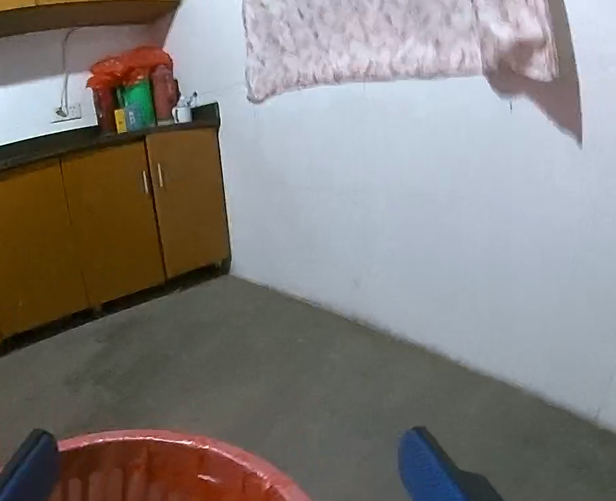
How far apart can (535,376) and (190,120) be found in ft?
5.999

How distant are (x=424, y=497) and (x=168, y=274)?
1.864 m

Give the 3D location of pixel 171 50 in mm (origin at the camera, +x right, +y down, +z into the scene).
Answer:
(-687, -1138, 2008)

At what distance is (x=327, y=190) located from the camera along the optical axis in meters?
1.512

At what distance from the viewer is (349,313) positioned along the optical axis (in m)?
1.574

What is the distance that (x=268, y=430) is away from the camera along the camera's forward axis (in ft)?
3.223

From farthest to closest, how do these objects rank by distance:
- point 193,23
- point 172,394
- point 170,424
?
1. point 193,23
2. point 172,394
3. point 170,424

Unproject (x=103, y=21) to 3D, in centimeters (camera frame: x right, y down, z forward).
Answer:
(-102.4, -131.8, 181.3)

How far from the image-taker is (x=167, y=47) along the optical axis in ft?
6.652

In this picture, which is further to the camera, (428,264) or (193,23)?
(193,23)

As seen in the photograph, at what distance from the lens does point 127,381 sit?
1.195 metres

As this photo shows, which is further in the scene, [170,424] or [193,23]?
[193,23]

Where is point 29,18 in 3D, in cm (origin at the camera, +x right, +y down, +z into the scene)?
(-122.8, -120.4, 142.4)

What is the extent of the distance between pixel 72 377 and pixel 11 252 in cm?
56.5

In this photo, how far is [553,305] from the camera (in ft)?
3.248

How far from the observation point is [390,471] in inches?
32.69

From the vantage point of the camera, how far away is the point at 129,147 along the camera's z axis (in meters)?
1.594

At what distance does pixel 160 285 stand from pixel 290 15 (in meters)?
1.380

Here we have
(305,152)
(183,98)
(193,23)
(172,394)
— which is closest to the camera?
(172,394)

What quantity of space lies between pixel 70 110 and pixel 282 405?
72.65 inches

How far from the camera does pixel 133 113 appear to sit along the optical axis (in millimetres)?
1785

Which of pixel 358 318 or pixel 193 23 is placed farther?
pixel 193 23

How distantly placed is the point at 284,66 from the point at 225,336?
1064 mm
